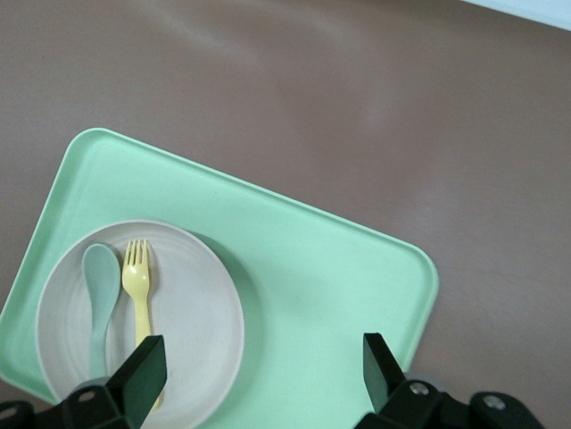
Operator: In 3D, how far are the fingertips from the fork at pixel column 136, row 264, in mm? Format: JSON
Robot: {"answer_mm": 214}
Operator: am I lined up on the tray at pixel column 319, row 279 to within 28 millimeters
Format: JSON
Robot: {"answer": false}
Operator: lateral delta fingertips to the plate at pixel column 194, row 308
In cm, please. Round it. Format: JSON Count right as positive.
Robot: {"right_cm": -8}
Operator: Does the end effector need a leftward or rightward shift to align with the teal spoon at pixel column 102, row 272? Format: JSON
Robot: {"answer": "left"}
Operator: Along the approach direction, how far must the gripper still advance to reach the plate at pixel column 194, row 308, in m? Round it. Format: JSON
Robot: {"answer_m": 0.16}
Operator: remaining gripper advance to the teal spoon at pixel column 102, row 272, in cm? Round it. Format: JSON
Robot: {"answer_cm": 17}
